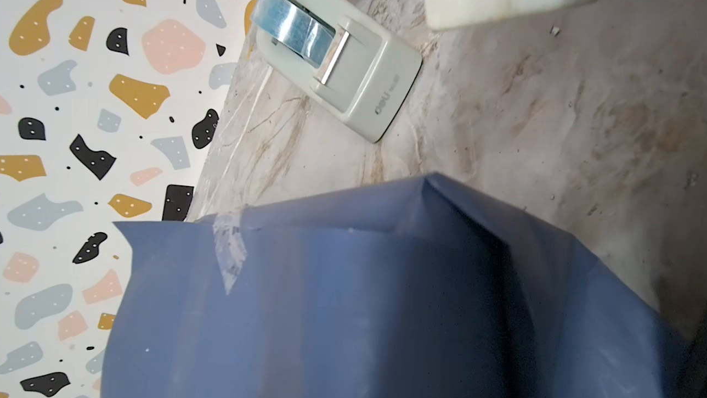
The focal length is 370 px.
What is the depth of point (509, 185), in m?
0.145
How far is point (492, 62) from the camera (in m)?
0.163
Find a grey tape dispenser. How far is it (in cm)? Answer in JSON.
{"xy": [345, 35], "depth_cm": 17.6}
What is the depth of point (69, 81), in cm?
38.2
